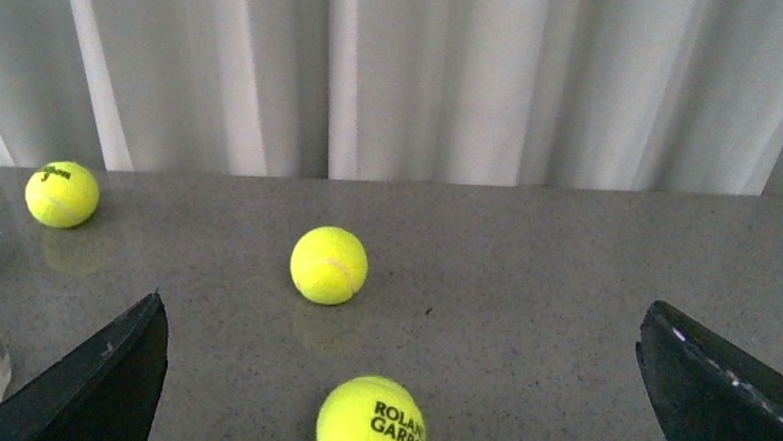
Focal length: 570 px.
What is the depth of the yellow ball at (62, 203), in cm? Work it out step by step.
Real span ~ 6.6 cm
Endpoints: (62, 162), (62, 226)
Apparent span = 226 - 162 = 64 px
Depth = focal length * real span / apparent span = 570 * 6.6 / 64 = 58.8 cm
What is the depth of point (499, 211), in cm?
65.7
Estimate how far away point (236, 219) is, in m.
0.63
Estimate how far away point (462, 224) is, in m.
0.63
